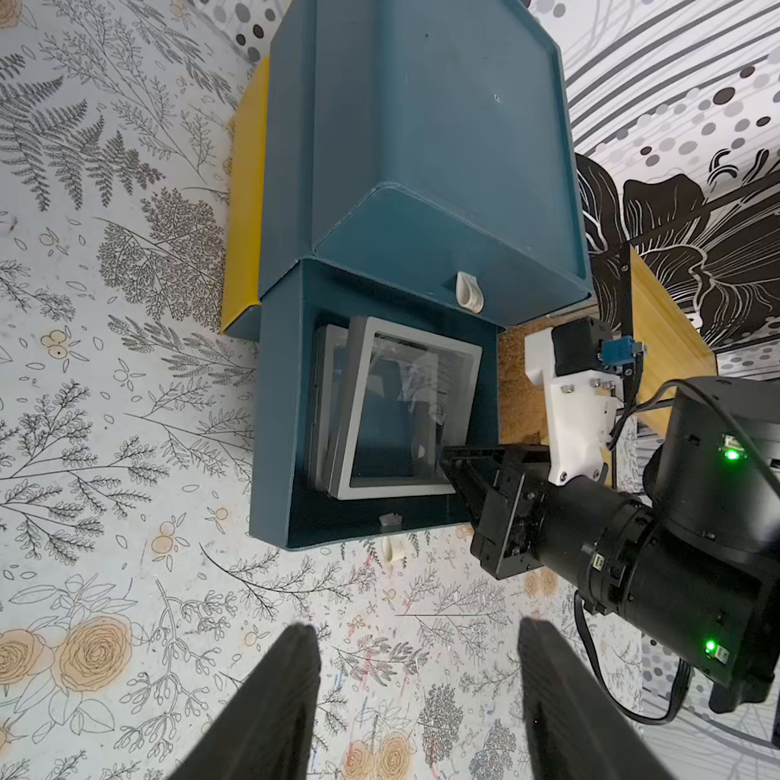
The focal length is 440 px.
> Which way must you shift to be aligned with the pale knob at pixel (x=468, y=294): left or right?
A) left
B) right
B
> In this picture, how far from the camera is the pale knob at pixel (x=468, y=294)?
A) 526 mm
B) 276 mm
B
